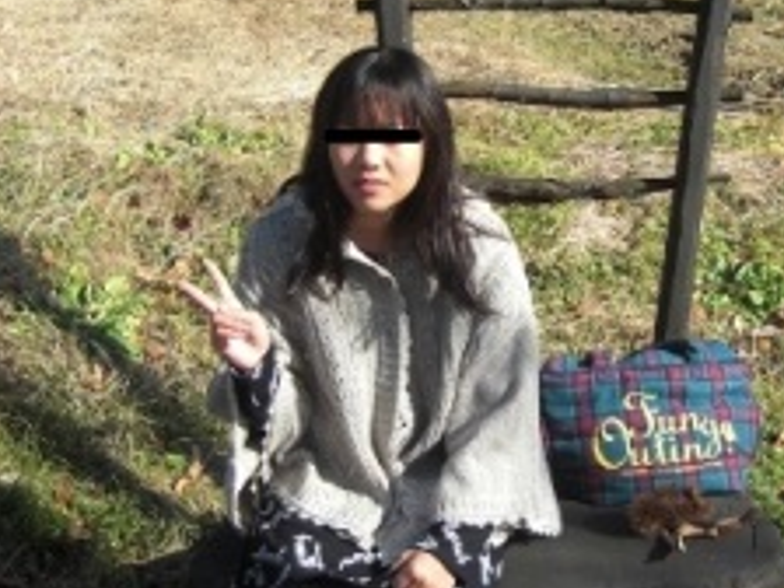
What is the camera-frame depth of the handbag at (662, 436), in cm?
226.2
